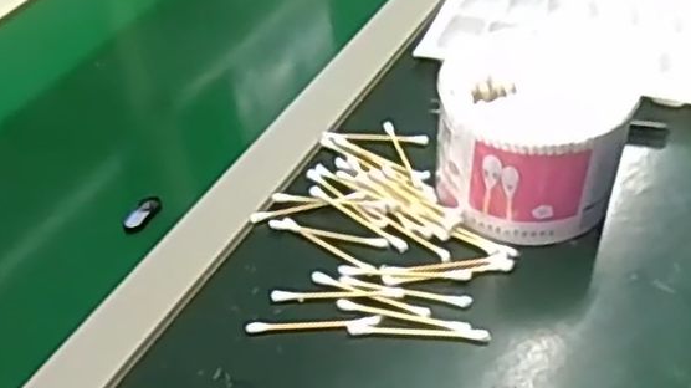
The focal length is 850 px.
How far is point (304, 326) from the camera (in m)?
0.456
